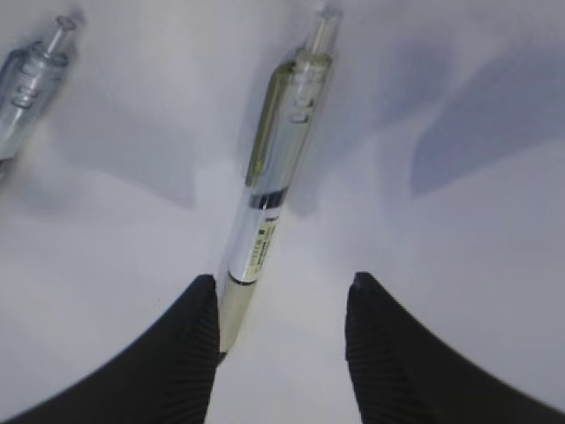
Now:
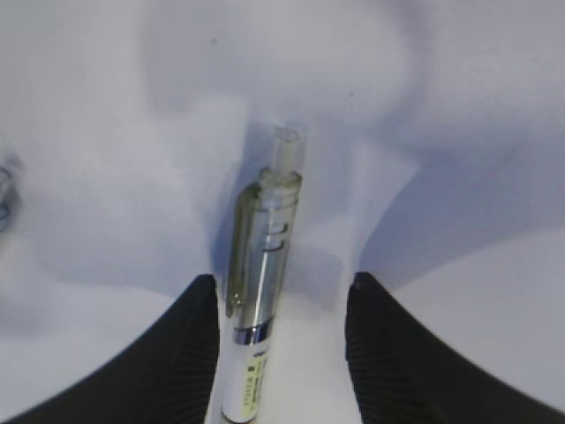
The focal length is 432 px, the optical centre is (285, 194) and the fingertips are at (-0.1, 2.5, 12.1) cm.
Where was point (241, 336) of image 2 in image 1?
[256, 201]
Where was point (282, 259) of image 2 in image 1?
[303, 135]
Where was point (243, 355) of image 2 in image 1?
[256, 219]
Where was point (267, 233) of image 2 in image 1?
[295, 106]
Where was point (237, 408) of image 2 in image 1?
[243, 267]
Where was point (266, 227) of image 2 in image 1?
[294, 100]
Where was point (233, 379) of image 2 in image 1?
[243, 241]
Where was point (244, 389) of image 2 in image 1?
[252, 250]
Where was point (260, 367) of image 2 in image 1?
[269, 233]
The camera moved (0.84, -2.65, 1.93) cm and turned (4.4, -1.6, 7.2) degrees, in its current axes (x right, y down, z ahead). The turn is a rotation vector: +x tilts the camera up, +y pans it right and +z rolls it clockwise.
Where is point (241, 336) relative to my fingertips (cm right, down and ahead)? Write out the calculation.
Same point in image 1: (256, 201)
Lens distortion: small
Without the rotation = (256, 201) rotated by (-4.4, 1.6, -7.2) degrees = (271, 237)
Shift in y = 237 - 336 = -99 px
Pixels from centre = 237 - 194 = 43 px
Depth = (focal length * move down - pixels from centre * move ahead) / shift = (432 * (-2.65) - 43 * 1.93) / (-99) = (-1144.8 - 82.99) / (-99) = -1227.79 / (-99) = 12.4 cm
Right of the camera = (x - centre x) * depth / focal length = (241 - 285) * 12.4 / 432 = -1.3 cm
Down from the camera = (y - centre y) * depth / focal length = (336 - 194) * 12.4 / 432 = 4.1 cm
From the fingertips = (right, down, depth) - fingertips = (-1.3, 4.1, 12.4) - (-0.1, 2.5, 12.1) = (-1.2, 1.6, 0.3) cm
Between the fingers? maybe
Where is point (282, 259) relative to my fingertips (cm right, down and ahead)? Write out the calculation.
Same point in image 1: (303, 135)
Lens distortion: small
Without the rotation = (303, 135) rotated by (-4.4, 1.6, -7.2) degrees = (309, 166)
Shift in y = 166 - 259 = -93 px
Pixels from centre = 166 - 194 = -28 px
Depth = (focal length * move down - pixels from centre * move ahead) / shift = (432 * (-2.65) - (-28) * 1.93) / (-93) = (-1144.8 - (-54.04)) / (-93) = -1090.76 / (-93) = 11.7 cm
Right of the camera = (x - centre x) * depth / focal length = (282 - 285) * 11.7 / 432 = -0.1 cm
Down from the camera = (y - centre y) * depth / focal length = (259 - 194) * 11.7 / 432 = 1.8 cm
From the fingertips = (right, down, depth) - fingertips = (-0.1, 1.8, 11.7) - (-0.1, 2.5, 12.1) = (0.0, -0.7, -0.4) cm
Between the fingers? yes
